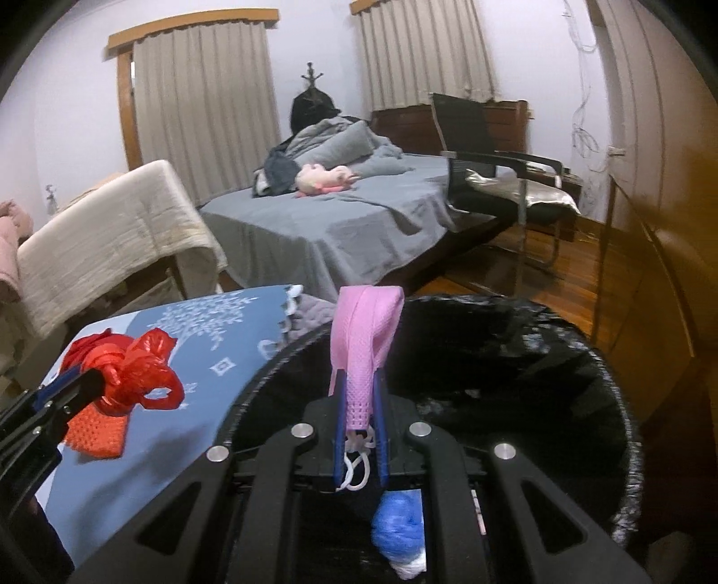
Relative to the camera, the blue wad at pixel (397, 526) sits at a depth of 8.2 in.
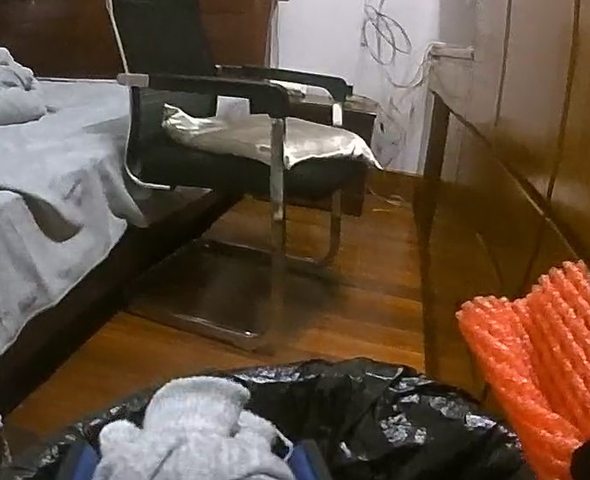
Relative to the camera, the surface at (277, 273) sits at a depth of 46.6 in.
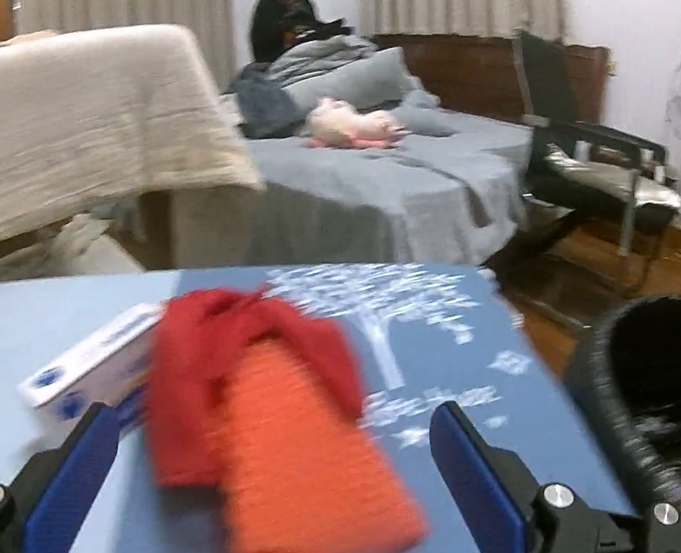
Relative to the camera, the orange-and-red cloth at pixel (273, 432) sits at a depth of 7.1 in.
